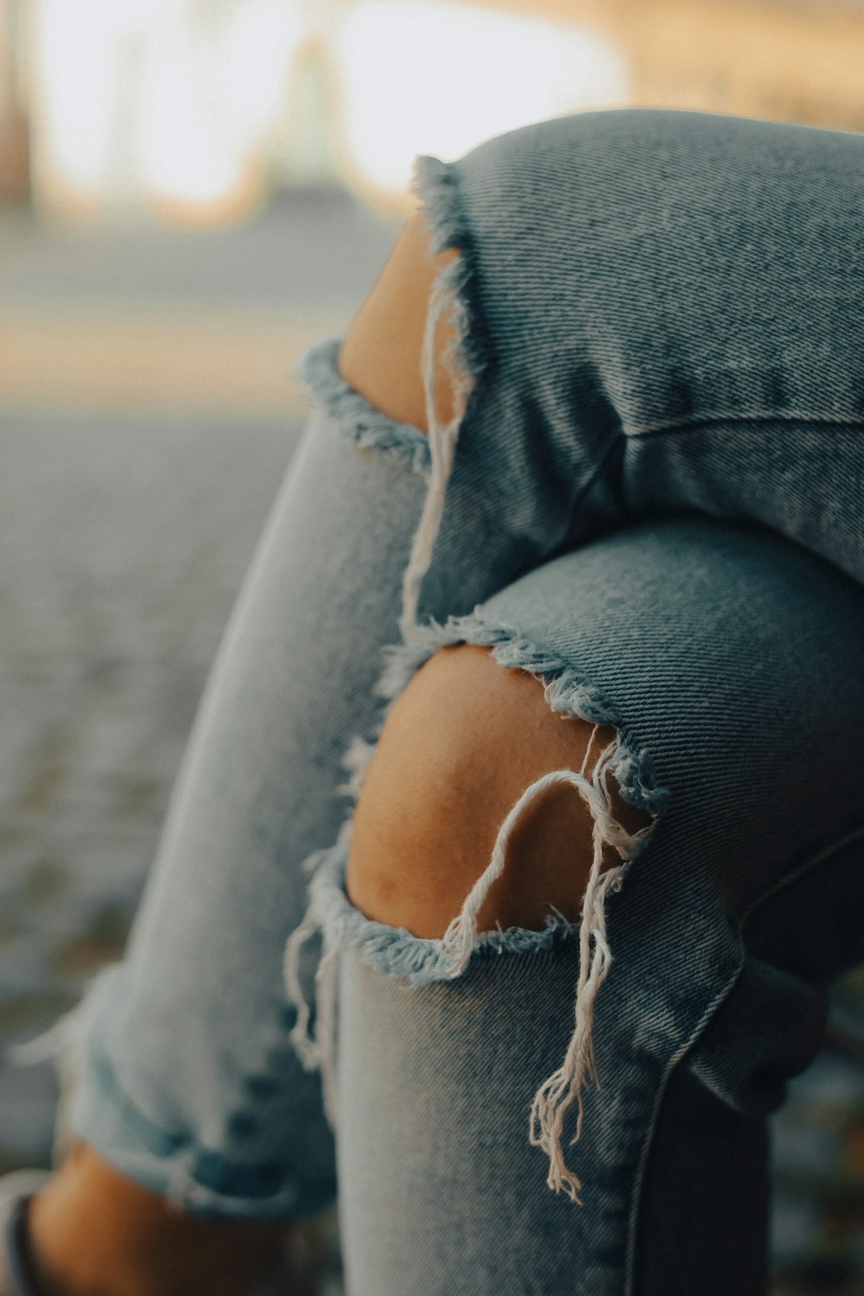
**Find the distance between the denim leg at 251,845 and the camera. Report lengths in centimeters.**
84.0

**Please compute the straight-line distance between the denim leg at 251,845 and point 257,1026. Report lengths in centimeters.**
9.4

**I'd like to know how much farther point 341,397 is than the frayed white thread at 588,956 from where the camera is. Report lengths in centimeters.**
15.0

**Report the depth value at point 257,1026. Report lengths in centimeters.**
85.5

**depth of point 637,447
Report lengths in centimeters.**
72.1

**Find the depth of point 646,484. Report lengths in centimeters.**
73.6

